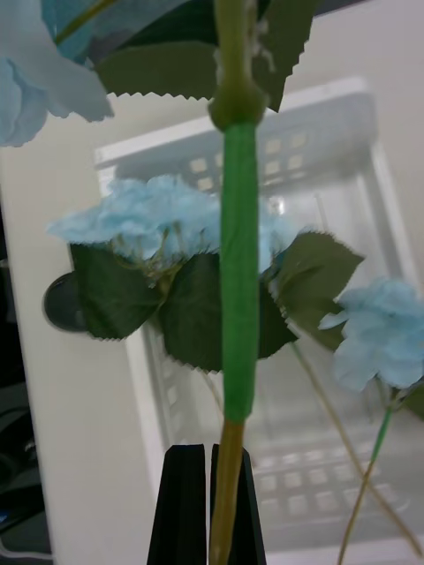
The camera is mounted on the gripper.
the spot at (260, 440) depth value - 38.3 cm
point-to-point distance the spot at (69, 351)–the spot at (79, 394) - 5.3 cm
the spot at (260, 440) to the spot at (407, 176) straight line - 34.2 cm
the spot at (388, 124) camera depth - 39.9 cm
straight-line distance the spot at (306, 412) to the spot at (44, 192) - 41.7 cm
sensor-to-spot at (44, 192) distance - 44.5 cm
the spot at (306, 412) z distance from camera - 37.9 cm
